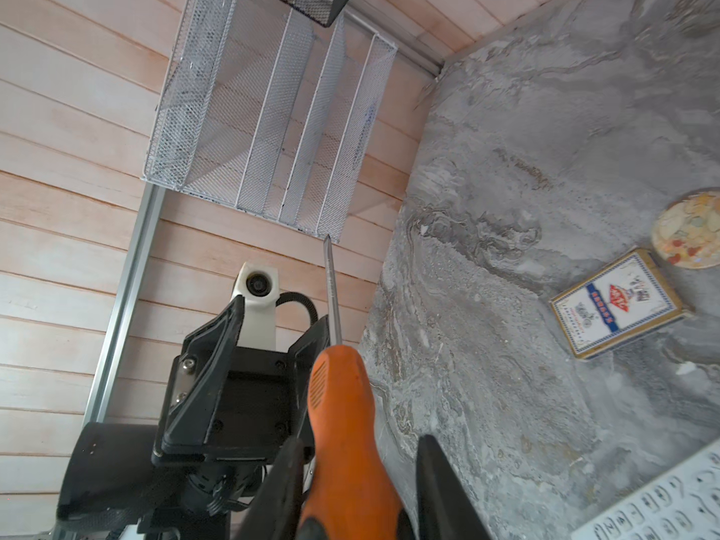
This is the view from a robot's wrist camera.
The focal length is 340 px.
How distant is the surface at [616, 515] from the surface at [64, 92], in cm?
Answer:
80.2
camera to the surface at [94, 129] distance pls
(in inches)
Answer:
20.4
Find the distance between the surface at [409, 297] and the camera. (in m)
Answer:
0.590
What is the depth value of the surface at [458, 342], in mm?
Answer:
466
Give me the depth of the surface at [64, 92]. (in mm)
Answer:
497
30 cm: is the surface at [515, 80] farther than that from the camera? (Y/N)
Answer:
Y.
